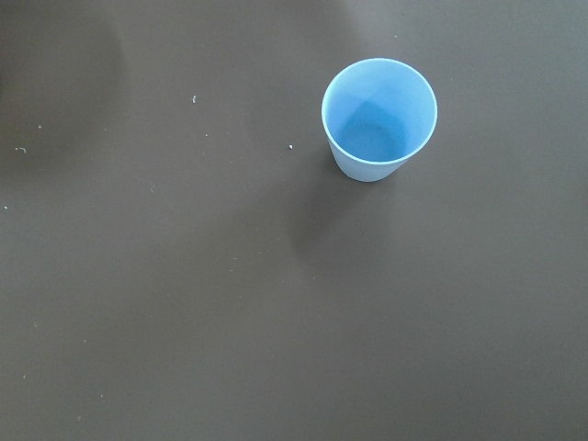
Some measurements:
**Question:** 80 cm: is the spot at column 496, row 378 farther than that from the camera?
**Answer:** no

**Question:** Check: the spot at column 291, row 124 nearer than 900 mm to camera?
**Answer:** yes

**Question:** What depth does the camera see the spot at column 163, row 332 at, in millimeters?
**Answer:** 355 mm

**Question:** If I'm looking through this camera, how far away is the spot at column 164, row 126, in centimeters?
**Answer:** 38.6 cm

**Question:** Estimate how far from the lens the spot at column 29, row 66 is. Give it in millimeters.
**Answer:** 405 mm

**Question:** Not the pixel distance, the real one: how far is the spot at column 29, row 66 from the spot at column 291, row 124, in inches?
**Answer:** 10.2 in

